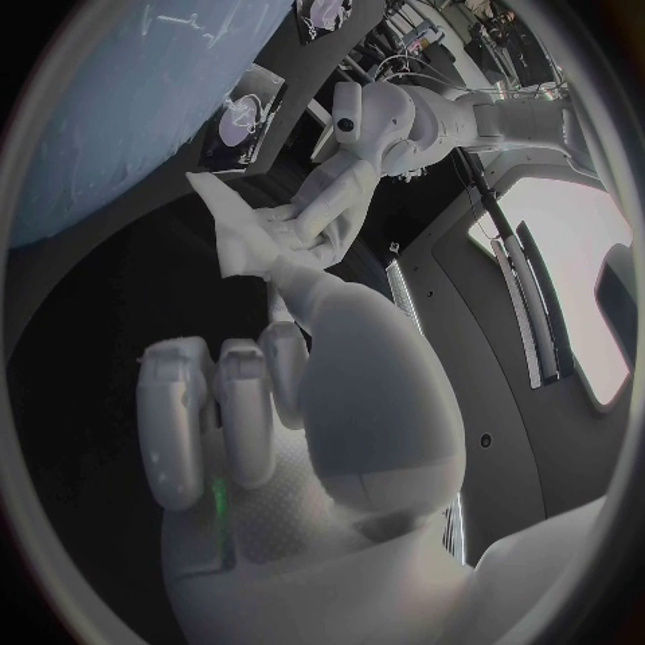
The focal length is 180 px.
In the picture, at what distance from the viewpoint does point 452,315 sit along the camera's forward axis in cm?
164.3

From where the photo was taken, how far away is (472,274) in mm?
1526

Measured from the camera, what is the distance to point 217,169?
297 mm

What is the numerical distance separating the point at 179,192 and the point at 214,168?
8.9cm

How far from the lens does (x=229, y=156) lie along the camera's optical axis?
293 mm

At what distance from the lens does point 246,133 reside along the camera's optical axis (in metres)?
0.285

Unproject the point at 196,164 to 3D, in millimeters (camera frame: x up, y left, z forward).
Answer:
(229, 219, 236)

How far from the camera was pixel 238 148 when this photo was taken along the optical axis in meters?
0.299

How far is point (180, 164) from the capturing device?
0.201 meters

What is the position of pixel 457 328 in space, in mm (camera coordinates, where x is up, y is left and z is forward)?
(-59, -1451, 1536)

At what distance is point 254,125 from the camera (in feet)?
0.935

